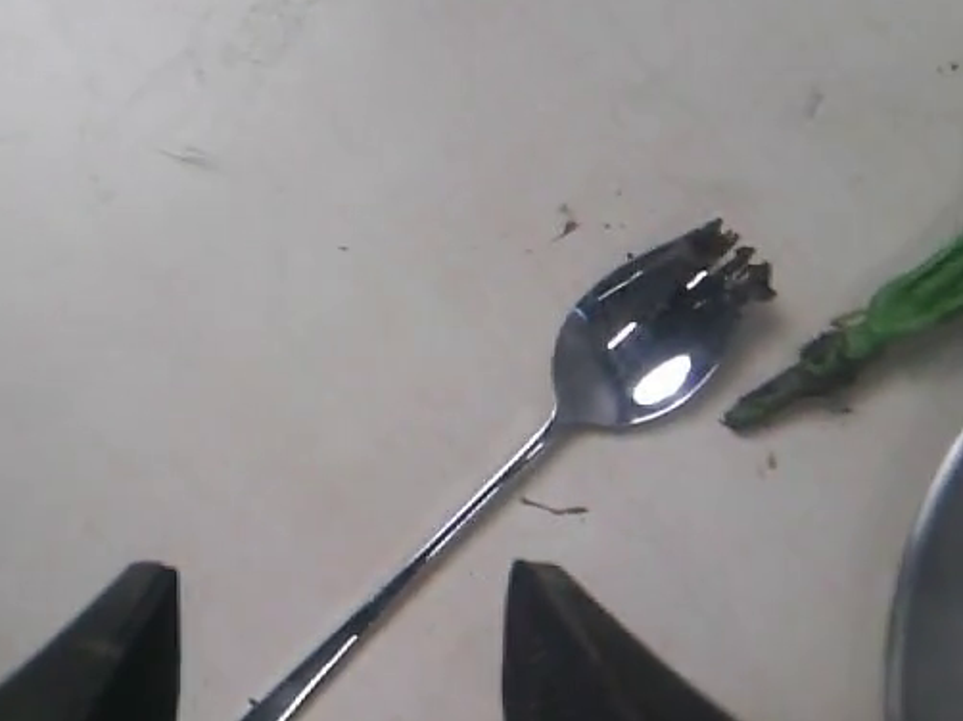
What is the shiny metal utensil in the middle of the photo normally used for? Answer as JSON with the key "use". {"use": "eating food"}
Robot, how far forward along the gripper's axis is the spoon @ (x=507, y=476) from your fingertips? Around 5.5 in forward.
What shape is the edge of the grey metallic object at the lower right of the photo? Curved, like part of a circle
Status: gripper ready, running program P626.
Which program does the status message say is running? The status message says program P626 is running.
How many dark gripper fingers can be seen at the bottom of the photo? Two fingers
